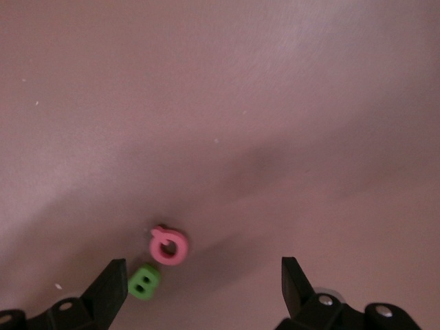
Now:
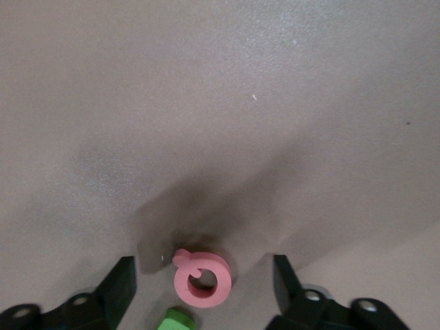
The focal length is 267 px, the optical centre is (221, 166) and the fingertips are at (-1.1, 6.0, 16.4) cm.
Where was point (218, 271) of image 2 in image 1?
[179, 242]
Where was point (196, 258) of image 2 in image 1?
[166, 232]
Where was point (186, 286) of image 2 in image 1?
[157, 249]
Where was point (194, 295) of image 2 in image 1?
[161, 256]
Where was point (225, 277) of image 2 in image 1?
[184, 247]
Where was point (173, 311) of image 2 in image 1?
[146, 265]
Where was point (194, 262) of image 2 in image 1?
[164, 235]
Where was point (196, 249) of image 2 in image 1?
[167, 227]
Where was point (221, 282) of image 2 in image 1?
[180, 250]
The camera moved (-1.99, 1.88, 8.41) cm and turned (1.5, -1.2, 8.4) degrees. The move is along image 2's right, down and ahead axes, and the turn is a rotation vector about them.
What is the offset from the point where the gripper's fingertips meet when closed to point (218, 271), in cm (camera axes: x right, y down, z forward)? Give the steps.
Match in image 1: (179, 242)
Lens distortion: small
Without the rotation = (179, 242) rotated by (-1.5, 1.2, -8.4) degrees = (196, 254)
Parallax in x = 196 - 218 = -22 px
Pixels from centre = 196 - 221 = -25 px
Depth = (focal length · move right - pixels from centre · move ahead) / parallax = (267 · (-1.99) - (-25) · 8.41) / (-22) = (-531.33 - (-210.25)) / (-22) = -321.08 / (-22) = 14.6 cm
Right of the camera = (x - centre x) · depth / focal length = (218 - 221) · 14.6 / 267 = -0.2 cm
Down from the camera = (y - centre y) · depth / focal length = (271 - 166) · 14.6 / 267 = 5.7 cm
Offset = (right, down, depth) - fingertips = (-0.2, 5.7, 14.6) - (-1.1, 6.0, 16.4) = (0.9, -0.3, -1.8) cm
Is that point where the fingertips would close? yes
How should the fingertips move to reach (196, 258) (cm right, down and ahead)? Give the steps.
Match in image 1: (166, 232)
Lens distortion: small
Without the rotation = (166, 232) rotated by (-1.5, 1.2, -8.4) degrees = (182, 246)
Parallax in x = 182 - 196 = -14 px
Pixels from centre = 182 - 221 = -39 px
Depth = (focal length · move right - pixels from centre · move ahead) / parallax = (267 · (-1.99) - (-39) · 8.41) / (-14) = (-531.33 - (-327.99)) / (-14) = -203.34 / (-14) = 14.5 cm
Right of the camera = (x - centre x) · depth / focal length = (196 - 221) · 14.5 / 267 = -1.4 cm
Down from the camera = (y - centre y) · depth / focal length = (258 - 166) · 14.5 / 267 = 5.0 cm
Offset = (right, down, depth) - fingertips = (-1.4, 5.0, 14.5) - (-1.1, 6.0, 16.4) = (-0.3, -1.0, -1.9) cm
Is that point where the fingertips would close? maybe
